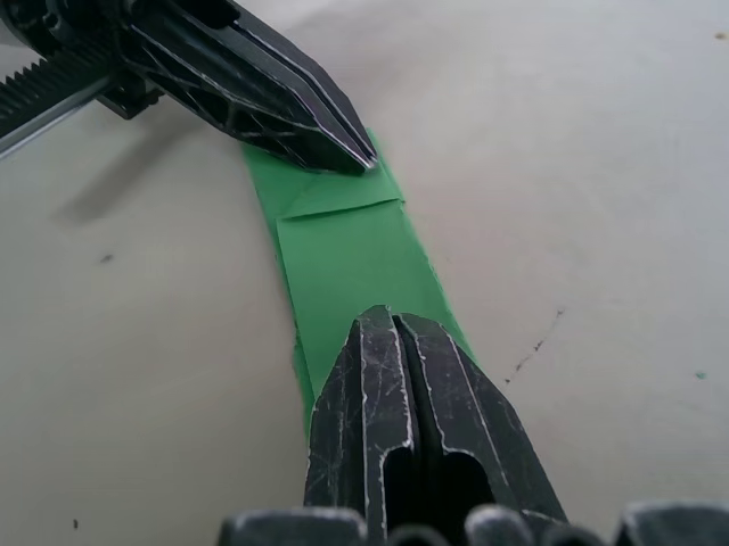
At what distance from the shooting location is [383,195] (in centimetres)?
13.0

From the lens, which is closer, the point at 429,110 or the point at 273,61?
the point at 273,61

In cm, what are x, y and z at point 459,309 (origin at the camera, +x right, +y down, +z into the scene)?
(2.4, 1.0, 11.3)

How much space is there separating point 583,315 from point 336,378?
0.072m

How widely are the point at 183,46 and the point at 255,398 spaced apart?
0.094 meters

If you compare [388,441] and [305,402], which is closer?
[388,441]

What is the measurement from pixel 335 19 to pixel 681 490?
0.634 ft

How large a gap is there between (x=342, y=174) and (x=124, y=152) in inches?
3.19

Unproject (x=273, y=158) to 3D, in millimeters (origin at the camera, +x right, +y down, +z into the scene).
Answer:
(-29, -35, 140)

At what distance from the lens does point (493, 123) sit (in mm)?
149

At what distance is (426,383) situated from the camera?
0.219ft

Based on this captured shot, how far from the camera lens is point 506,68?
16.5 centimetres

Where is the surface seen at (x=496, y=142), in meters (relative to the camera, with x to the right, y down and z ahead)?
(0.042, -0.041, 0.144)

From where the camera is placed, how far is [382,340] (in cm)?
7.4

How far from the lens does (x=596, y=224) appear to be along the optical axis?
0.126m

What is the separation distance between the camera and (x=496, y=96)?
0.514 feet

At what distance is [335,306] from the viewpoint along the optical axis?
0.365 ft

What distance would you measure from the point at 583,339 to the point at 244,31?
11.7cm

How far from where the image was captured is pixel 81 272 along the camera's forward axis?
0.132 m

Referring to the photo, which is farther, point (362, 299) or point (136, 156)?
point (136, 156)

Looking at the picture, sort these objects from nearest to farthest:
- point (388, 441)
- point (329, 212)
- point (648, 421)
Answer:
point (388, 441), point (648, 421), point (329, 212)

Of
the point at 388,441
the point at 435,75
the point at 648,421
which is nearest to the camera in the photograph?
the point at 388,441

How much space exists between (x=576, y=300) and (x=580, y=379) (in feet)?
0.068
